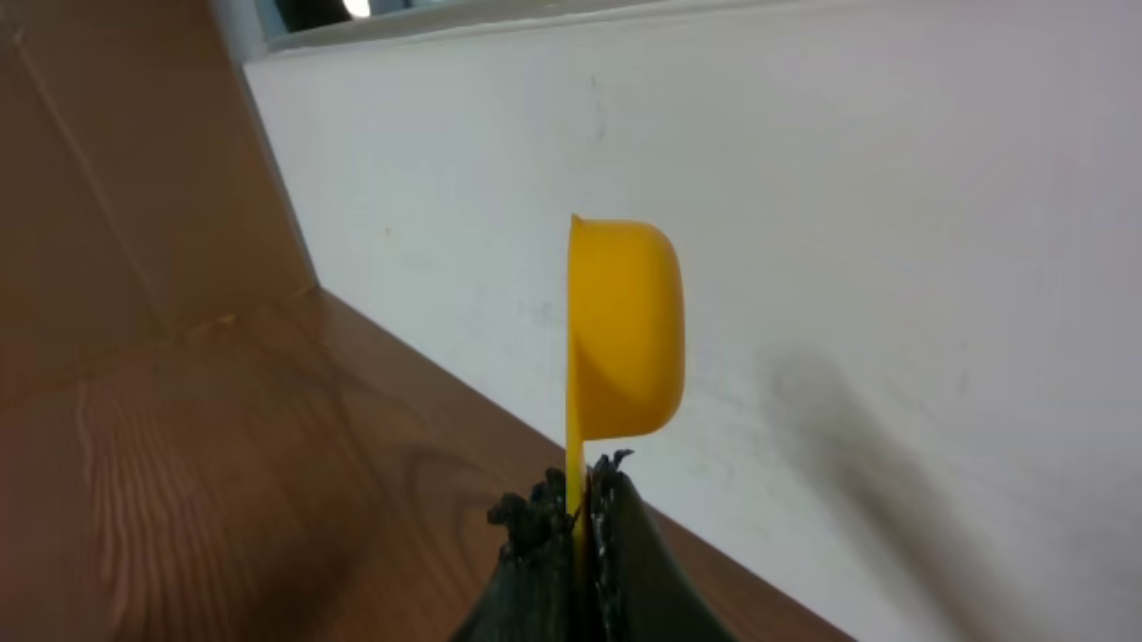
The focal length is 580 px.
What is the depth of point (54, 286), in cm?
73.9
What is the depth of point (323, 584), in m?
0.438
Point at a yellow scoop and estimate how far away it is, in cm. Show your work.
Position in the image: (625, 277)
Endpoints: (568, 364), (683, 365)
Size in pixels = sqrt((683 - 568)^2 + (365 - 364)^2) = 115 px
Actual size ≈ 2.0 cm
Depth = focal length * actual size / size in pixels = 580 * 2.0 / 115 = 10.1 cm
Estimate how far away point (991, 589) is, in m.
0.270
